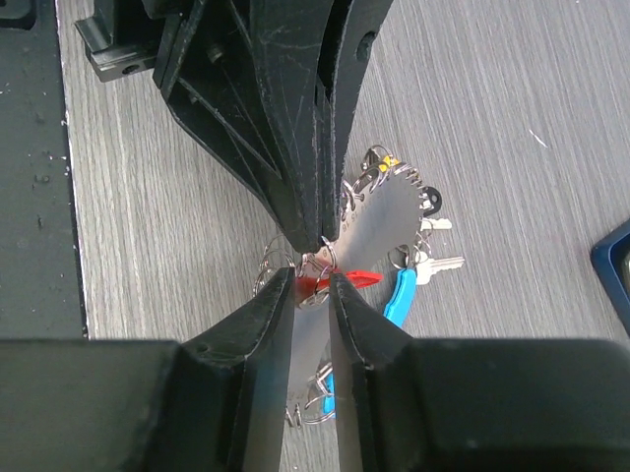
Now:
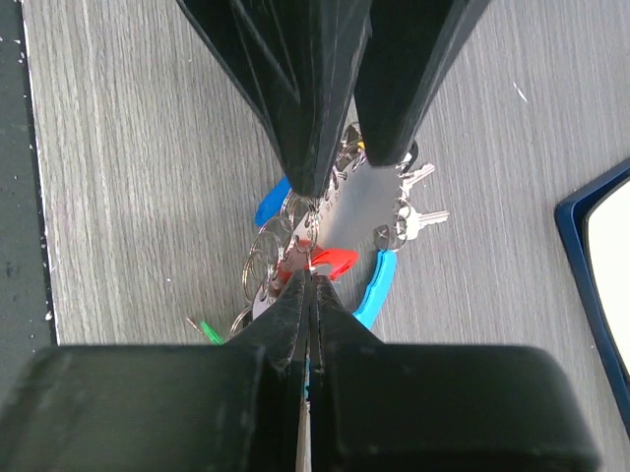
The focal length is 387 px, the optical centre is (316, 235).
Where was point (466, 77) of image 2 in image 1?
[478, 131]
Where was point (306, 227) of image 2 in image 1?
moved
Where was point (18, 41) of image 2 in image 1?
[64, 157]
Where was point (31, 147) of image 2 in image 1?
[75, 247]
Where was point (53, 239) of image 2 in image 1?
[93, 328]
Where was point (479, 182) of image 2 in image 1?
[503, 233]
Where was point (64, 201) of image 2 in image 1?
[102, 292]
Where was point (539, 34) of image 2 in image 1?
[552, 79]
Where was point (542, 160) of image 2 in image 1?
[570, 203]
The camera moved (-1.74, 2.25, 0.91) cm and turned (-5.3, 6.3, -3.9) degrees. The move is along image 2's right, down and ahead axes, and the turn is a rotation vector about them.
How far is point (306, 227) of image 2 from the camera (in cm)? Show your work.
Same point in image 1: it moved, so can't triangulate
Depth ≈ 20.5 cm
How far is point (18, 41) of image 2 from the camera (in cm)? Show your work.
Same point in image 1: (64, 157)
Lens distortion: small
Corrected for the turn = (64, 157) rotated by (5.3, -6.3, 3.9) degrees = (-2, 90)
Parallax in y = 90 − 41 = 49 px
Pixels from centre = 90 − 235 = -145 px
Depth = (focal length × move down − pixels from centre × move ahead) ÷ parallax = (387 × 2.25 − (-145) × 0.91) ÷ 49 = (870.75 − (-131.95)) ÷ 49 = 1002.7 ÷ 49 = 20.5 cm
